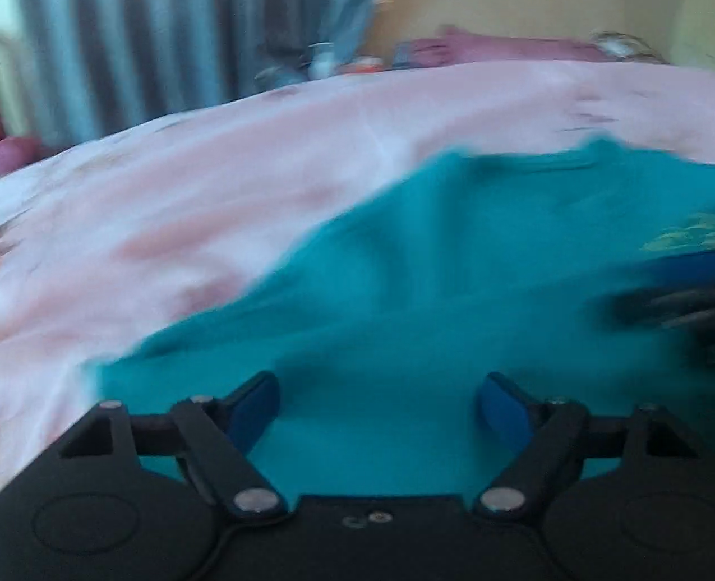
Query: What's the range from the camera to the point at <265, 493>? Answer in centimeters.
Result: about 6.3 cm
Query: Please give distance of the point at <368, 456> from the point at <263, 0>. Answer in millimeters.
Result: about 1324 mm
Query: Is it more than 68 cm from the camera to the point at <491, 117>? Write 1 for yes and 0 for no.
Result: 0
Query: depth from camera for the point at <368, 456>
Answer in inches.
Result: about 5.0 in
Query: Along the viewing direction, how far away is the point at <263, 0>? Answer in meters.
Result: about 1.013 m
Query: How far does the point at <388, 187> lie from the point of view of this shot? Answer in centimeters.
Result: about 22.7 cm
